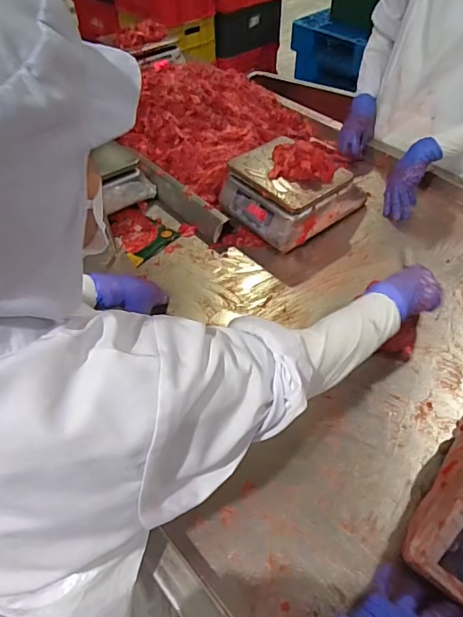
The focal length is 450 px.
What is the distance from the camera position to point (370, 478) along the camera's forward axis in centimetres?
65.7

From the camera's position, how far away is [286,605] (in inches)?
21.32

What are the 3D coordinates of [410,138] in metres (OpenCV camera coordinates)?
(0.457, -0.433, 1.158)

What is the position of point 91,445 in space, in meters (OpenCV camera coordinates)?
(-0.097, 0.095, 0.315)

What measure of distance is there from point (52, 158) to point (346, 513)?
57.6 cm

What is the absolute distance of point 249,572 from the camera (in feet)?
1.855

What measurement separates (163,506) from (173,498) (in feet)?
0.038

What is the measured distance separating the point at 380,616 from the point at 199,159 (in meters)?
0.982

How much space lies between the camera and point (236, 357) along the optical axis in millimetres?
418

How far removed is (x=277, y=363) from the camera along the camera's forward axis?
0.456 m

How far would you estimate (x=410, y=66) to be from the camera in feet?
3.485

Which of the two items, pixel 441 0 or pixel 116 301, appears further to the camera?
pixel 441 0

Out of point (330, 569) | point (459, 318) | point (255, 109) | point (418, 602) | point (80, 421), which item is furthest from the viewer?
point (255, 109)

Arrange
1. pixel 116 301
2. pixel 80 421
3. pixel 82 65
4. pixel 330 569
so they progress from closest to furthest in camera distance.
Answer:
pixel 82 65, pixel 80 421, pixel 330 569, pixel 116 301

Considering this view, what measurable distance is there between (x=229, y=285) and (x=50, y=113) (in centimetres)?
69.5

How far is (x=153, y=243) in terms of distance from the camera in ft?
3.255

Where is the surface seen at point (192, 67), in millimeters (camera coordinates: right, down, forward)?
(-126, -782, 1472)

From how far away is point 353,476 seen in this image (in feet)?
2.168

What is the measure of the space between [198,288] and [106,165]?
1.209 feet

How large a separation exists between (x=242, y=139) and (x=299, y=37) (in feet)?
5.739

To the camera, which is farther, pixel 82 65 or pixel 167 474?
pixel 167 474

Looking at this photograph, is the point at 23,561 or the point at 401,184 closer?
the point at 23,561

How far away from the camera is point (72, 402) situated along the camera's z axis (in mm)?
314
